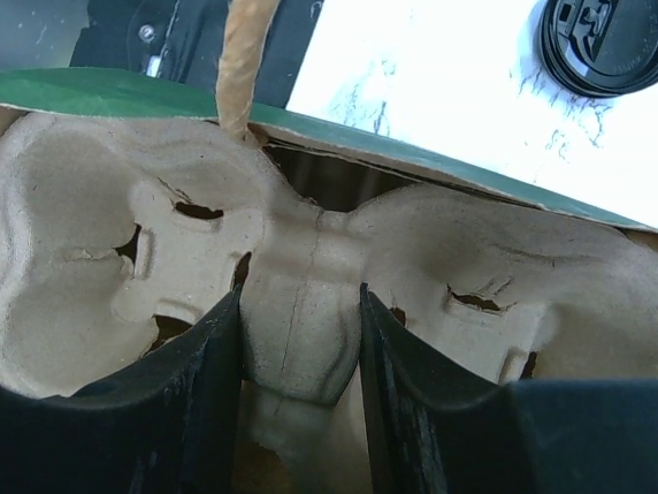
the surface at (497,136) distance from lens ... 0.33 meters.
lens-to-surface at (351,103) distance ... 0.33 meters.
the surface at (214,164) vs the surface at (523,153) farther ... The surface at (523,153).
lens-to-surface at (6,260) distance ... 0.16 meters.
